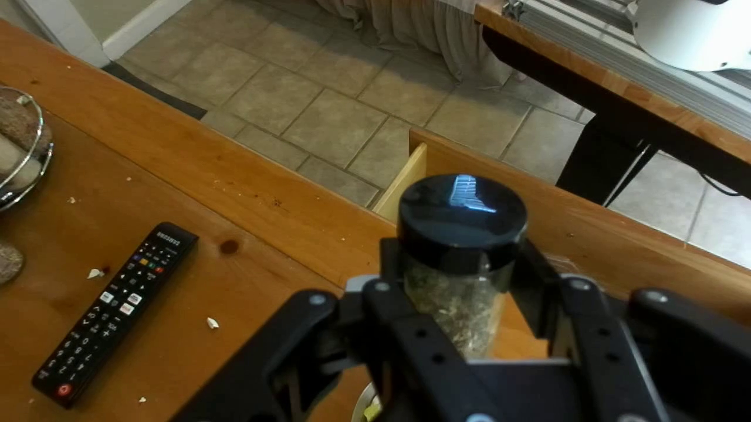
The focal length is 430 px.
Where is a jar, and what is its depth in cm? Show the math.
Pixel: (462, 213)
Edge pixels: (400, 246), (510, 278)
Size in pixels = sqrt((510 - 400)^2 + (278 - 246)^2) = 115 px
Real size: about 3.8 cm
Distance = focal length * real size / size in pixels = 430 * 3.8 / 115 = 14.2 cm
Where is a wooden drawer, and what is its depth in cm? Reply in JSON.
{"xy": [619, 251], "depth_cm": 57.6}
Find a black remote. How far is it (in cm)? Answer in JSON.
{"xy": [66, 373], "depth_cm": 34.6}
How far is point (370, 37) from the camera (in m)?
1.875
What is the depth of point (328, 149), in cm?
157.9
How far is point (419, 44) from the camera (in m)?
1.816
